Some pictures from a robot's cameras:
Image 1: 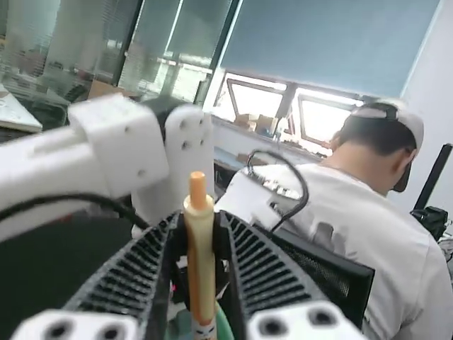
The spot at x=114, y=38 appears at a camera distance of 12 feet.
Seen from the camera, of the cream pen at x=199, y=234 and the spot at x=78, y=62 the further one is the spot at x=78, y=62.
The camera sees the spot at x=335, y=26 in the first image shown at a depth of 9 feet.
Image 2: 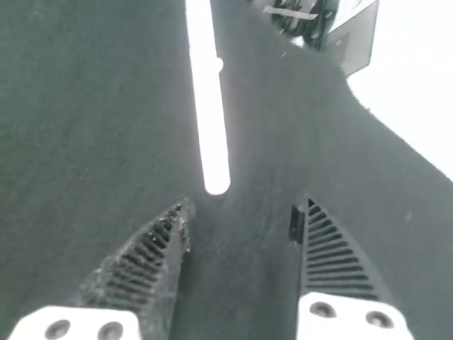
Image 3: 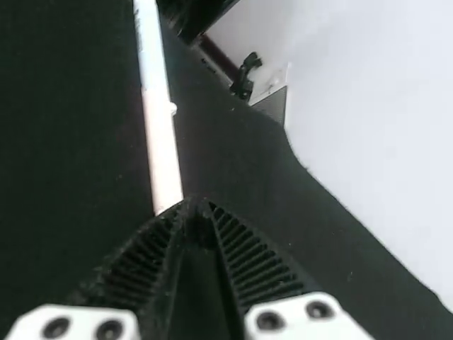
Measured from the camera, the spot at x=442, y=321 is 1 foot away.
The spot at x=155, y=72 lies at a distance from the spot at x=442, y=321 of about 1 foot.
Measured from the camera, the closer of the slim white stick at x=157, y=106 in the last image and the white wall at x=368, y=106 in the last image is the slim white stick.
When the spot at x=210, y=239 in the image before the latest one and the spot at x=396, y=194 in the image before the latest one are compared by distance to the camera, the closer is the spot at x=210, y=239 in the image before the latest one.
